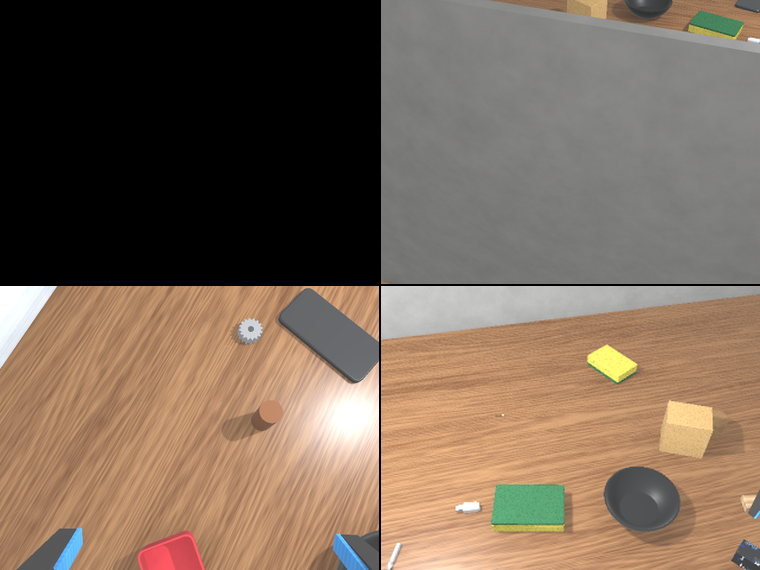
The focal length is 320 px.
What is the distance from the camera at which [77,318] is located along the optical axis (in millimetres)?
440

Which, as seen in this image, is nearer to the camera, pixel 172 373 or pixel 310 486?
pixel 310 486

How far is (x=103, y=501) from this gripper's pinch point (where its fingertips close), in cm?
29.5

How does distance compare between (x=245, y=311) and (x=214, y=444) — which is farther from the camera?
(x=245, y=311)

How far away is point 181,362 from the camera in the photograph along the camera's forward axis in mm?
429

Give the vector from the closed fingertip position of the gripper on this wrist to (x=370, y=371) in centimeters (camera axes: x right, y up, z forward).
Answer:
(23.8, 12.0, 30.4)

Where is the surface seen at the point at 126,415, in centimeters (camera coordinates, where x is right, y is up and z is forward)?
(-8.2, 1.7, 41.4)

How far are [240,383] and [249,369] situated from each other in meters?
0.02

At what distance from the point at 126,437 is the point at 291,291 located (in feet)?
1.02

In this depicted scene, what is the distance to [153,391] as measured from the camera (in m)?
0.42

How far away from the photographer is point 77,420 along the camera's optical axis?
412 mm

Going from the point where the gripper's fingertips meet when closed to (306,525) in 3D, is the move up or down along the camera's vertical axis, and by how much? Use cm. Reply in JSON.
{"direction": "down", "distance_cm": 7.7}

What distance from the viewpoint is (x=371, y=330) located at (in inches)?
17.32

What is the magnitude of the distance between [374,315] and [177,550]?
0.42 metres

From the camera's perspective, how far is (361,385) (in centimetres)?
42.4

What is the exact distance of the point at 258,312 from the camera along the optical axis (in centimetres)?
44.4

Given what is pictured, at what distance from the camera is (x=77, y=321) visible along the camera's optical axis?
1.441 ft

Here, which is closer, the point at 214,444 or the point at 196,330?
the point at 214,444

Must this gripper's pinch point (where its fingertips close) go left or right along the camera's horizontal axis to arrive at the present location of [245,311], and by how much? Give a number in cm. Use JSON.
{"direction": "right", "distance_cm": 7.1}

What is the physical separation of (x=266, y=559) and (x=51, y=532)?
263 mm

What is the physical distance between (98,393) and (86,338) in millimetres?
81

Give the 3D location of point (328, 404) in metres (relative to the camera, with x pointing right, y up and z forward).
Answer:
(0.185, 0.031, 0.419)

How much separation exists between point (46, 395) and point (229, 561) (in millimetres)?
316

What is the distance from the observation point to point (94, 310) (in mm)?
442

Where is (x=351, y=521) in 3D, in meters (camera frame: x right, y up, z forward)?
(0.200, -0.116, 0.390)
